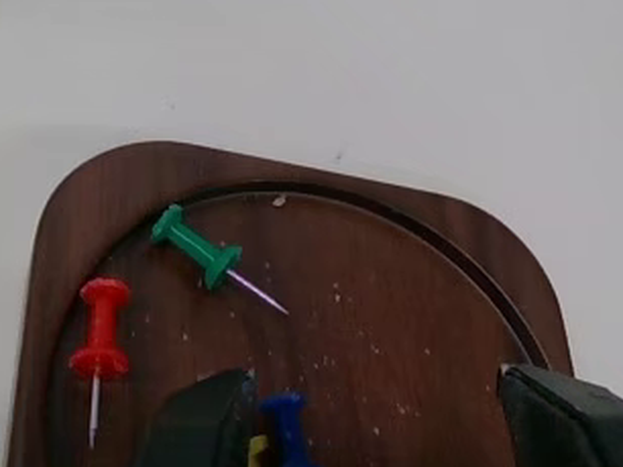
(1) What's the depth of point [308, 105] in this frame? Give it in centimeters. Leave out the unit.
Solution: 16
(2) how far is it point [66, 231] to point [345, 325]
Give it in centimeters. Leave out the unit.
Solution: 5
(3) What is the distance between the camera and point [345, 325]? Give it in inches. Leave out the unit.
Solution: 5
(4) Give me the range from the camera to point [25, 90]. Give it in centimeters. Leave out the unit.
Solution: 14
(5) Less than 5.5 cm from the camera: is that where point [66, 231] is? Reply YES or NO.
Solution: NO
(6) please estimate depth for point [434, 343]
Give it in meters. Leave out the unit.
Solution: 0.13
